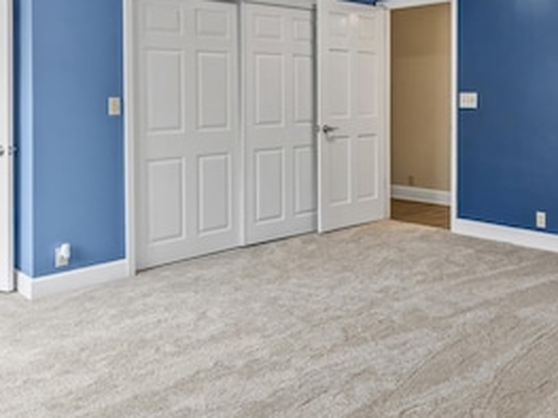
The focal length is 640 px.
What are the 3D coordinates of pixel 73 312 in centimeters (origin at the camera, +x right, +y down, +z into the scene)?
(-114, 56, 399)

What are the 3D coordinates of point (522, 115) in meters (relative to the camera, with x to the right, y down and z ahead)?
(1.99, -0.75, 4.93)

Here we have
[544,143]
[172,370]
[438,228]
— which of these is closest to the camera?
[172,370]

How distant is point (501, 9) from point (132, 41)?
2.91 meters

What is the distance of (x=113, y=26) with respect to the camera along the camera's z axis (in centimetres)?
441

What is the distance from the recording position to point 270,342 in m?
3.35

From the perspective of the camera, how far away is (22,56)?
4.21 m

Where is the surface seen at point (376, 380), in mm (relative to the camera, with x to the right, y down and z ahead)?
(436, 730, 2857)

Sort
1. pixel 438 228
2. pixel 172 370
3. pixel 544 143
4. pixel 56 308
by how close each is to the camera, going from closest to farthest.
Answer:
pixel 172 370 → pixel 56 308 → pixel 544 143 → pixel 438 228

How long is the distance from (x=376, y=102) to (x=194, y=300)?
2925mm

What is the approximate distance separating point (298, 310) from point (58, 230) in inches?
65.7

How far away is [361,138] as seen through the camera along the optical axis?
6.04 metres

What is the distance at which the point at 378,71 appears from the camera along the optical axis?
6050 mm

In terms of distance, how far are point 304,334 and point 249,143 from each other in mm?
2236

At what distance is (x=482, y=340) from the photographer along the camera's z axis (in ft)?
10.5

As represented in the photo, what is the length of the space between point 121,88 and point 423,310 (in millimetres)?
2496

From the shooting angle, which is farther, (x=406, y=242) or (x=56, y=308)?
(x=406, y=242)

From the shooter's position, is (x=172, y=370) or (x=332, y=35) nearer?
(x=172, y=370)

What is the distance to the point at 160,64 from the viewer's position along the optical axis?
15.6 ft

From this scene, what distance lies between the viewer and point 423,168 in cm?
749

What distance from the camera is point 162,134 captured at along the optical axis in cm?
483

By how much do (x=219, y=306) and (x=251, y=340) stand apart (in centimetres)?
60
